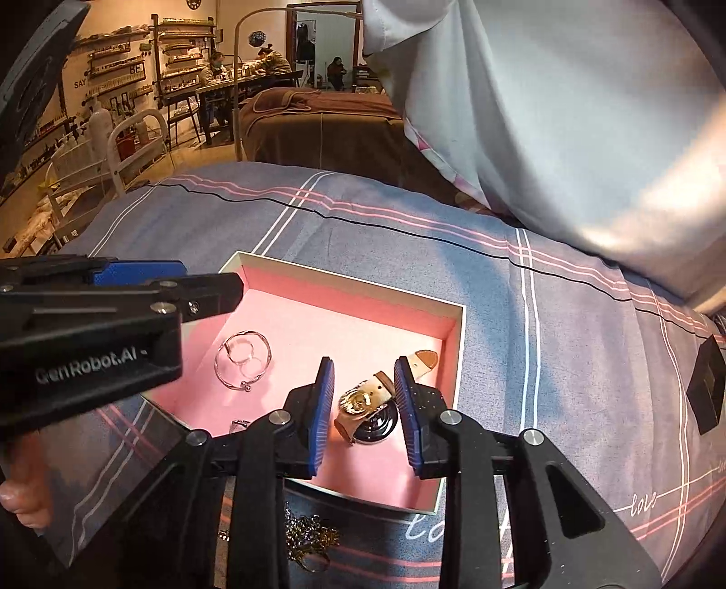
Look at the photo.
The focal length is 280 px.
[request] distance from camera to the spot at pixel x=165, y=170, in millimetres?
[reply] ~2014 mm
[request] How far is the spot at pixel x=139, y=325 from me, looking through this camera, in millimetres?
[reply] ~45 mm
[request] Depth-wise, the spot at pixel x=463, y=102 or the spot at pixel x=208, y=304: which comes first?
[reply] the spot at pixel x=208, y=304
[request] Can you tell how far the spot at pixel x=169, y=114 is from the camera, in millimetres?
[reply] ~2272 mm
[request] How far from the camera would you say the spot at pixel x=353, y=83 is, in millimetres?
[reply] ~3689 mm
